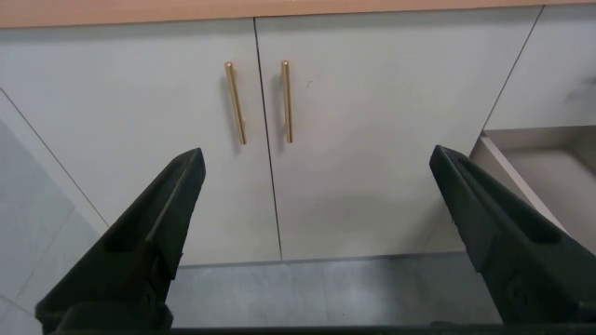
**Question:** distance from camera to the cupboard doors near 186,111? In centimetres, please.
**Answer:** 48.1 centimeters

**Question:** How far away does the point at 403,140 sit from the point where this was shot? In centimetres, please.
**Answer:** 55.7 centimeters

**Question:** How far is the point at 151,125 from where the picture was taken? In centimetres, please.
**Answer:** 49.7 centimeters

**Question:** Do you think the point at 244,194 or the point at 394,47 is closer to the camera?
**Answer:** the point at 394,47

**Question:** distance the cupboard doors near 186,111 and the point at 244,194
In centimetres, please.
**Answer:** 21.8 centimeters

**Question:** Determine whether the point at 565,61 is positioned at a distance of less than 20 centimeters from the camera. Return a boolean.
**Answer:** false

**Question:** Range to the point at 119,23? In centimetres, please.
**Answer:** 38.5 centimeters

